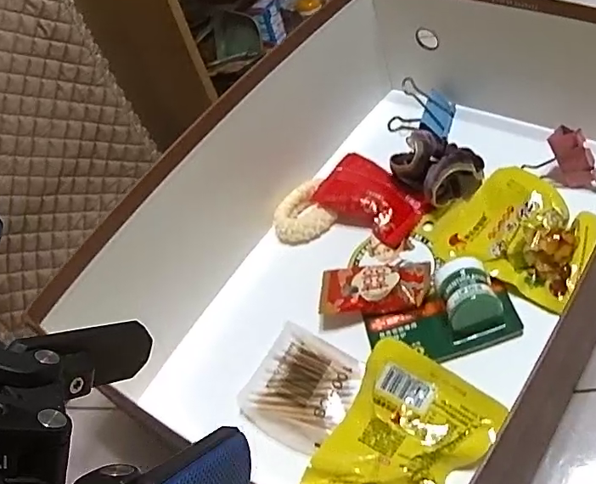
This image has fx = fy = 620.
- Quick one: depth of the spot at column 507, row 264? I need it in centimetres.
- 37.6 centimetres
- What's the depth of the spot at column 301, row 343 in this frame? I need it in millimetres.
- 375 millimetres
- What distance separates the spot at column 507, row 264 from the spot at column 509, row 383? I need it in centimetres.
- 7.9 centimetres
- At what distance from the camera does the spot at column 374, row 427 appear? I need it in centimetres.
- 31.5 centimetres
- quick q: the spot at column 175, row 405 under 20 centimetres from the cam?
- no
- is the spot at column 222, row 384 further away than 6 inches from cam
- yes
